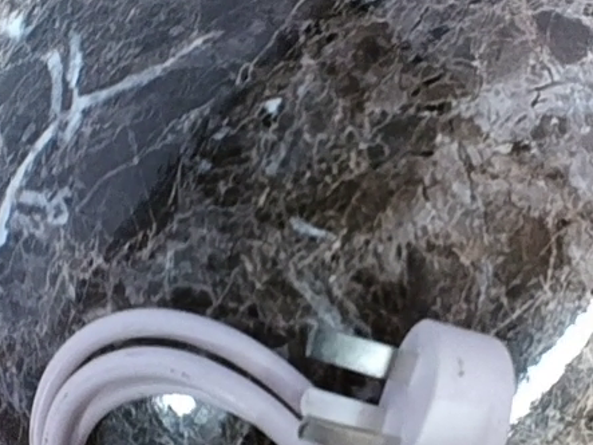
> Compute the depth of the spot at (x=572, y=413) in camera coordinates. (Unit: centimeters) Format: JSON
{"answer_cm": 9.4}
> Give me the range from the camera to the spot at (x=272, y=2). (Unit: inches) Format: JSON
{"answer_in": 4.4}
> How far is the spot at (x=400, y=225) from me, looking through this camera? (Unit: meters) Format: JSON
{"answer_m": 0.104}
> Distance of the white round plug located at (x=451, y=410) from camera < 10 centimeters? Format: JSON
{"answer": true}
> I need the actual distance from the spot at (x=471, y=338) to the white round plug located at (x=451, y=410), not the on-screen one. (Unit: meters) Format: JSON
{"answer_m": 0.016}
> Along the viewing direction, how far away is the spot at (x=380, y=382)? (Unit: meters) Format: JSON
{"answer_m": 0.102}
